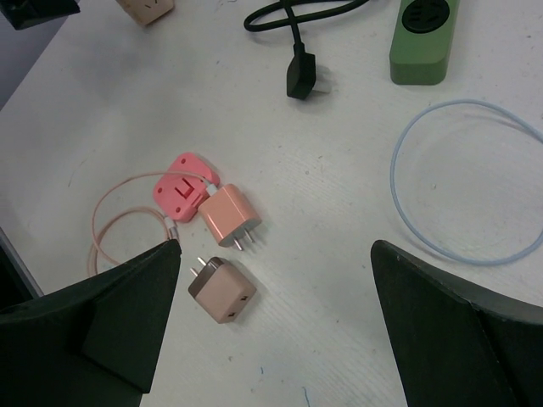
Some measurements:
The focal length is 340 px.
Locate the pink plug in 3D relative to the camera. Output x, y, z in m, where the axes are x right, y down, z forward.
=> -0.097, -0.021, 0.340
